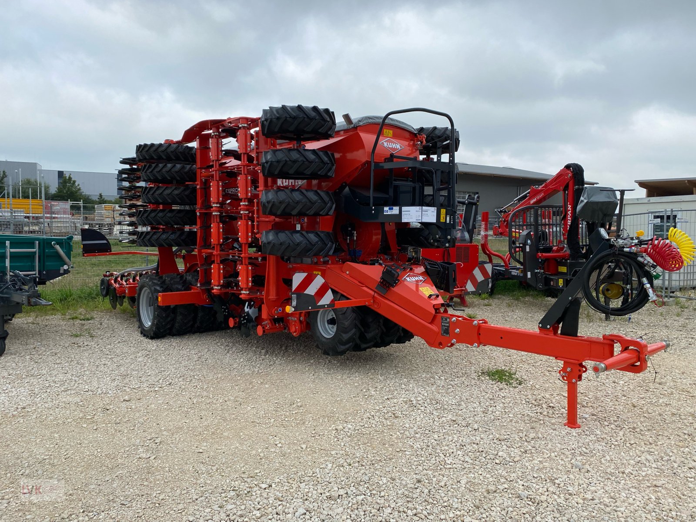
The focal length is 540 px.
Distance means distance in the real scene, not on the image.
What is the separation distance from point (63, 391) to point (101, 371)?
0.71 metres

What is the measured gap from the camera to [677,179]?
64.4 feet

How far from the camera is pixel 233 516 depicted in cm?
317

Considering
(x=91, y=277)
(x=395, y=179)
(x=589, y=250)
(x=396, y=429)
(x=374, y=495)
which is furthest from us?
(x=91, y=277)

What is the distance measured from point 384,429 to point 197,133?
5049 mm

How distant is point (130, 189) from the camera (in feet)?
27.2

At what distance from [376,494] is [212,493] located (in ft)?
3.39

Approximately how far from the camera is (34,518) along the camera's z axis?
3.13 meters

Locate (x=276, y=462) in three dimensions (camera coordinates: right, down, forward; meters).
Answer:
(-0.51, 1.43, 3.84)

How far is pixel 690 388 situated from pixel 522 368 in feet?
5.35

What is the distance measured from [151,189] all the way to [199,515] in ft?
17.9

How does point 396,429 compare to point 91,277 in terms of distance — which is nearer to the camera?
point 396,429

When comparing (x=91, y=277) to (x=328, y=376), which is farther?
(x=91, y=277)

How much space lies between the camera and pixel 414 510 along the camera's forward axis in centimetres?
325

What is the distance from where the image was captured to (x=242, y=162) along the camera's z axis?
20.0ft

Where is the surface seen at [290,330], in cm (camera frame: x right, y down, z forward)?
(-67, 81, 631)

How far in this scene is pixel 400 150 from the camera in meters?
6.20

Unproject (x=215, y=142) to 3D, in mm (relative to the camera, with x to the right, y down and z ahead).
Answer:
(-1642, -1475, 6723)

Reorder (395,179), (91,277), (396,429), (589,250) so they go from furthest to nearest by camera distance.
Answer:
1. (91,277)
2. (589,250)
3. (395,179)
4. (396,429)

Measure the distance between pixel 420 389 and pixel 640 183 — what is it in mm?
19473

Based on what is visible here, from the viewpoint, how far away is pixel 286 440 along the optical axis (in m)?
4.20

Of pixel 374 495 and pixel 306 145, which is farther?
pixel 306 145

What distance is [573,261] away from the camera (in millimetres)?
9883
